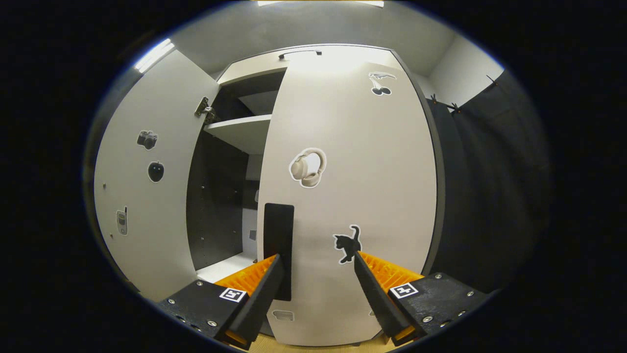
foreground pick, point (x=302, y=100) vs point (x=354, y=287) = point (x=354, y=287)
range to point (x=273, y=71) = 29 cm
point (x=354, y=233) camera range = 18 cm
point (x=354, y=165) camera depth = 20 cm
lens-to-point (x=307, y=67) distance = 25 cm
true distance point (x=273, y=71) to point (x=354, y=165) = 34 cm
distance from camera to point (x=282, y=169) = 21 cm
